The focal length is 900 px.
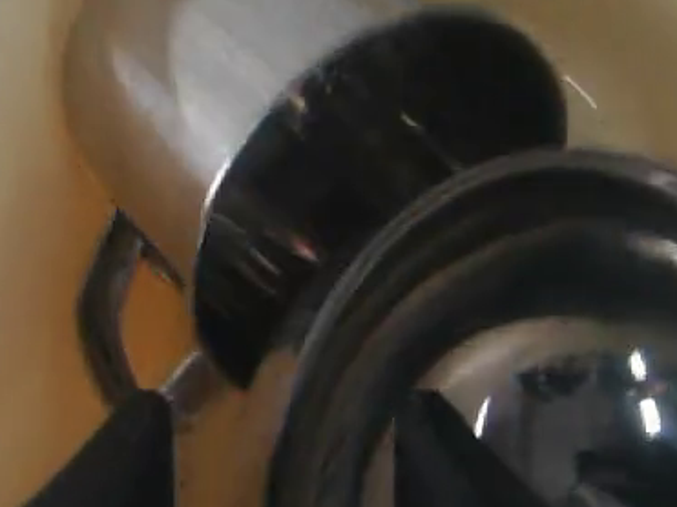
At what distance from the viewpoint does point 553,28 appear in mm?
300

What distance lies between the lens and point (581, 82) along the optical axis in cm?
30.8

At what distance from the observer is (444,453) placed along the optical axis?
110mm

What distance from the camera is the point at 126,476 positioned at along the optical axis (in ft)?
0.338

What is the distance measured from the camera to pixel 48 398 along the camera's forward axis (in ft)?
0.652

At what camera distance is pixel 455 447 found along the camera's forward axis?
4.35 inches

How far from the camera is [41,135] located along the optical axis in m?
0.196

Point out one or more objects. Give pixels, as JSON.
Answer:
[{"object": "steel bowl", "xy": [639, 422]}]
